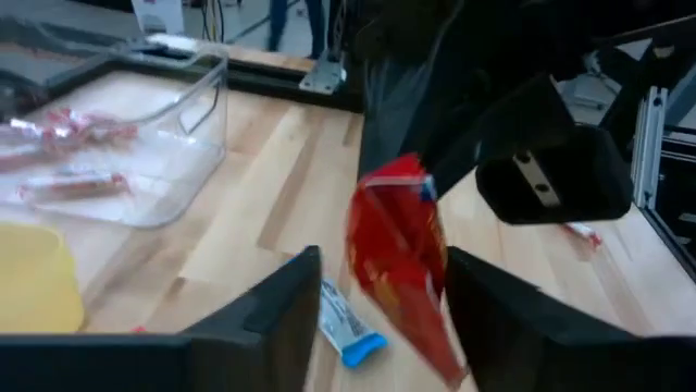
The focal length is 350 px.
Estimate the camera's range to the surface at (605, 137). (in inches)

5.7

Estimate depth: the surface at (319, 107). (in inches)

19.9

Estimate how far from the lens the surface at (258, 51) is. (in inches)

24.8

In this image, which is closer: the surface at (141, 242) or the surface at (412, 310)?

surface at (412, 310)

